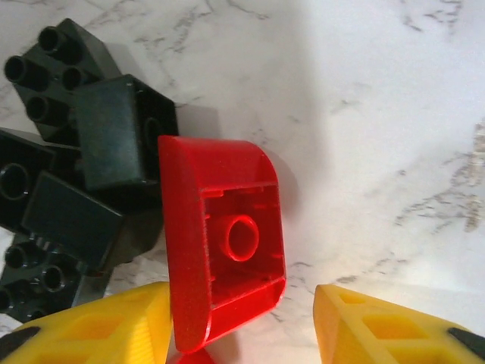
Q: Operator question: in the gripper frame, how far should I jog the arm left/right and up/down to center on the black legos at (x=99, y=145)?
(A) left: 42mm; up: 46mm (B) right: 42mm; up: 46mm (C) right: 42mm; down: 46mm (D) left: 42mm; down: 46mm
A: A
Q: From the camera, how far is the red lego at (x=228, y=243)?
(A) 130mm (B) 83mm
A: B
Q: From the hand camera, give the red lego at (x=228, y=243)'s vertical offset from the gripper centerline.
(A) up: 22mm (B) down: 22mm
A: A
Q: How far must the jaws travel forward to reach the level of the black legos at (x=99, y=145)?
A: 12mm
